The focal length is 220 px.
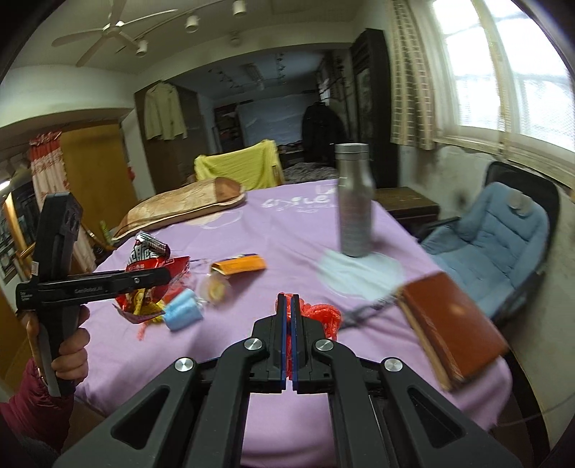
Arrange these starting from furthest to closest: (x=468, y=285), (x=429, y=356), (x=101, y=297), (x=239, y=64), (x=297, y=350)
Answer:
(x=239, y=64)
(x=468, y=285)
(x=429, y=356)
(x=101, y=297)
(x=297, y=350)

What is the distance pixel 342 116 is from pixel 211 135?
355.7 centimetres

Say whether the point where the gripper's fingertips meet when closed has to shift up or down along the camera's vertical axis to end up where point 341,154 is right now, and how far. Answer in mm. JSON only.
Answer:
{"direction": "up", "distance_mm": 195}

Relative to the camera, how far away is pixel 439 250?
0.827 meters

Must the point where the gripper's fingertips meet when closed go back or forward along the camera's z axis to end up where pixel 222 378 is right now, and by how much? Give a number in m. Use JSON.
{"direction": "back", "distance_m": 0.069}

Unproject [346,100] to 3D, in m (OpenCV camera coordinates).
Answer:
(0.670, -1.685, 2.123)

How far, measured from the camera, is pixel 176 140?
2.229m

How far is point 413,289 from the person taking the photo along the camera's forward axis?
0.252 metres

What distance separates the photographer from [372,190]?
37.1 cm

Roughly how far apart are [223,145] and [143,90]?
129.44 inches

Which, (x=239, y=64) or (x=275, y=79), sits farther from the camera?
(x=275, y=79)

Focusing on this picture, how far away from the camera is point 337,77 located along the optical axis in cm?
218.0

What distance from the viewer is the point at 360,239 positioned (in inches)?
15.75

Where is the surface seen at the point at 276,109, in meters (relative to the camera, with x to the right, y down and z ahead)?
(-0.288, -3.184, 4.490)

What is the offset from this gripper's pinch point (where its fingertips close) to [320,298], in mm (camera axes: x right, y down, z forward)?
(47, 44, 201)

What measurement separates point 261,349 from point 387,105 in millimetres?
1937

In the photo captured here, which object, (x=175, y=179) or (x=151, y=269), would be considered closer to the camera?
(x=151, y=269)

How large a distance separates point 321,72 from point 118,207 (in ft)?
13.403

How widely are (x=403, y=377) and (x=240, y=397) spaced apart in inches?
2.12

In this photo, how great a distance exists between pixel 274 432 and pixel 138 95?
3.155 metres

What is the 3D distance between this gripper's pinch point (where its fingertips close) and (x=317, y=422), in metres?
0.143

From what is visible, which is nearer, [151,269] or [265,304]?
[151,269]

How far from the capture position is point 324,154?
8.279 ft

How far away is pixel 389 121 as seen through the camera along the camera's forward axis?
4.850 feet

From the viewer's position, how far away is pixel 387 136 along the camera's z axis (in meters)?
1.563

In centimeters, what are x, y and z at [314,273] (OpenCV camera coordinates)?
(4.4, 5.0, 38.9)

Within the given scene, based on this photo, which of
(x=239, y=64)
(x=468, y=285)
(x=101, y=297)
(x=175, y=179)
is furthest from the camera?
(x=239, y=64)
